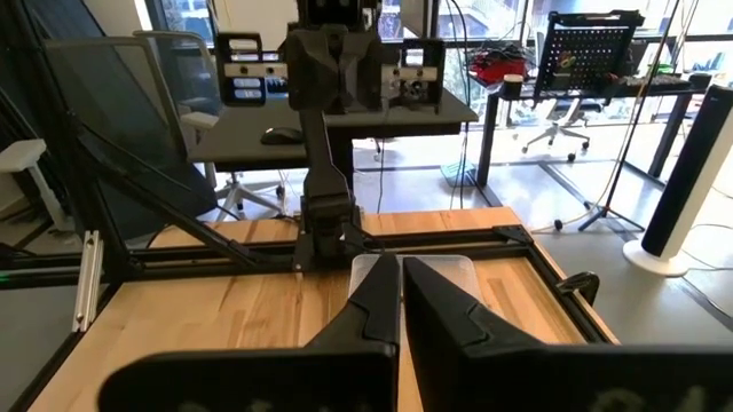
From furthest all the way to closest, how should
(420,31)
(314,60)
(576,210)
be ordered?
(576,210) > (420,31) > (314,60)

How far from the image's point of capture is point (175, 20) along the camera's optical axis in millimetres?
3033

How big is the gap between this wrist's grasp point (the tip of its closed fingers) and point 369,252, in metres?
0.565

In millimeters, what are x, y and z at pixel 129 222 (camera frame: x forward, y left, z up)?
(671, 446, -32)

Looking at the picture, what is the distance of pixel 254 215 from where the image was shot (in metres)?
2.275

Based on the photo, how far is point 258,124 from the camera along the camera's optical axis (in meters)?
1.189

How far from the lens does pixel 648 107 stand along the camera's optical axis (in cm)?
344.2

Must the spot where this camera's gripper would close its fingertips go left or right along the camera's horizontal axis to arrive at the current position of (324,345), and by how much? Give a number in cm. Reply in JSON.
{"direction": "left", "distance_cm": 1.8}

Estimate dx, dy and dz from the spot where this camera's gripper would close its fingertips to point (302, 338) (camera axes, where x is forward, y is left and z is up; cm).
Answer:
(42.3, 11.3, -17.3)

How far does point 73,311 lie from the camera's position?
580 millimetres

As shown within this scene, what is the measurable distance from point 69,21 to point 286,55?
3032mm

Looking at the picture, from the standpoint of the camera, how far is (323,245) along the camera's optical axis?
2.110 feet

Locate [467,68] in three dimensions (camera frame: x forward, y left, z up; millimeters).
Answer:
(2617, -665, 973)

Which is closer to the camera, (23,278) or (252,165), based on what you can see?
(23,278)

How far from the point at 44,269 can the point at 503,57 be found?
98.75 inches

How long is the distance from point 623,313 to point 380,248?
5.107ft

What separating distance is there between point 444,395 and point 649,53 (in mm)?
3257

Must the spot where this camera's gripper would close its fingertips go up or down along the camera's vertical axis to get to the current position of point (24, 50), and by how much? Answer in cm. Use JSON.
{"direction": "up", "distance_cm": 21.1}

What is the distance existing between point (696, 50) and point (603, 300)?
3057 millimetres

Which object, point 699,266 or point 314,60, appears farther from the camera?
point 699,266

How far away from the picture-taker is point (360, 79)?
0.980 feet

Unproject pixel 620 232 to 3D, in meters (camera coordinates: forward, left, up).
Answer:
(2.230, -1.495, -0.168)

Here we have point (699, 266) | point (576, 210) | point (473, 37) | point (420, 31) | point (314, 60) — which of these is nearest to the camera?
point (314, 60)

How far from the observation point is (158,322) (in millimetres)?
561

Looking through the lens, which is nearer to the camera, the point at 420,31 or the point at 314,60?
the point at 314,60

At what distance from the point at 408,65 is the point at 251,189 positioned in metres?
2.391

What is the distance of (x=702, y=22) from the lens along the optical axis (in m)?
3.240
